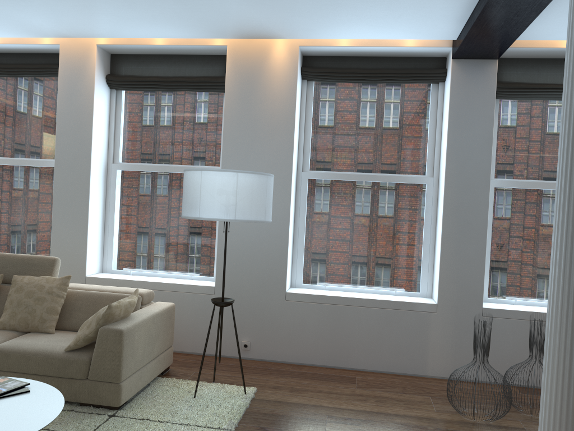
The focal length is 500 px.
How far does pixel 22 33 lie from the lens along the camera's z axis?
473cm

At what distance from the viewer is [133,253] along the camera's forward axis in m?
5.29

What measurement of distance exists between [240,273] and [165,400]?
1.46m

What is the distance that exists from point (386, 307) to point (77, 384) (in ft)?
8.71

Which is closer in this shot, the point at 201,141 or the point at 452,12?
the point at 452,12

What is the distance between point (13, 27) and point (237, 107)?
7.10ft

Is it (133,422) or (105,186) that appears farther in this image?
(105,186)

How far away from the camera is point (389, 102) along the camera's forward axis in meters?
4.93

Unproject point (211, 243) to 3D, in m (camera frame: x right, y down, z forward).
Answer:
(-0.78, 0.29, 5.17)

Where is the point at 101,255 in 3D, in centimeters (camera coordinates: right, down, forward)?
(-198, 43, 530)

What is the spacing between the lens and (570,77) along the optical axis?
2.16 metres

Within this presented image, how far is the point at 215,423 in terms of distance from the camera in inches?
130

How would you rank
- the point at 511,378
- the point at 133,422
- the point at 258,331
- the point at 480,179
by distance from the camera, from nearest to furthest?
the point at 133,422 → the point at 511,378 → the point at 480,179 → the point at 258,331

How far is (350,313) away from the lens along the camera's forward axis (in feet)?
15.2

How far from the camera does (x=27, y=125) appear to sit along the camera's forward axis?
549 centimetres

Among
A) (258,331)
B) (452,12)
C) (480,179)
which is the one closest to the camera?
(452,12)

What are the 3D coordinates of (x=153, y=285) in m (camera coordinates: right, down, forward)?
(-1.31, 0.69, 4.91)

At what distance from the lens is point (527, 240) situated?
15.5 ft

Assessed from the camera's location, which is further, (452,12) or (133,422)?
(452,12)

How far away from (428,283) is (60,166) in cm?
386

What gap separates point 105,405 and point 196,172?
1738mm

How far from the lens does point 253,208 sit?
360 centimetres

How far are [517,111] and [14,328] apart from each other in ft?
15.8
